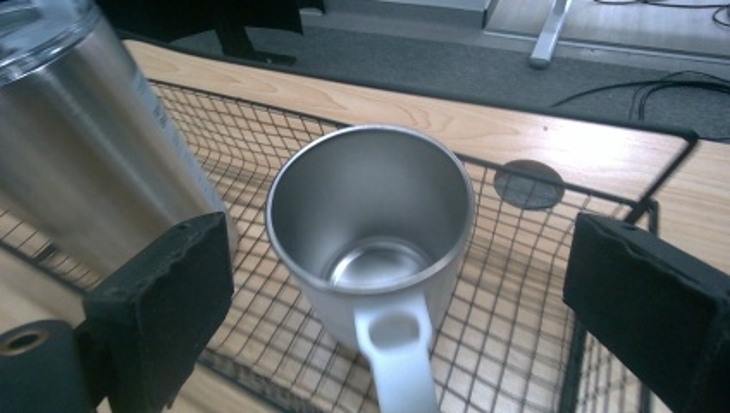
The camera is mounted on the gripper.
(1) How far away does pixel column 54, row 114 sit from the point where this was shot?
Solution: The camera is 145 mm from pixel column 54, row 114.
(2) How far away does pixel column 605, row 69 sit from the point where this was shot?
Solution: The camera is 1378 mm from pixel column 605, row 69.
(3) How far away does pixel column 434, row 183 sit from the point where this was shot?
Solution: The camera is 186 mm from pixel column 434, row 183.
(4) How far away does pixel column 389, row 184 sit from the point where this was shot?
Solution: The camera is 205 mm from pixel column 389, row 184.
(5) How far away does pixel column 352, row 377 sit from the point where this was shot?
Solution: The camera is 210 mm from pixel column 352, row 377.
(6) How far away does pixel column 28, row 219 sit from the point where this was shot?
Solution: The camera is 175 mm from pixel column 28, row 219.
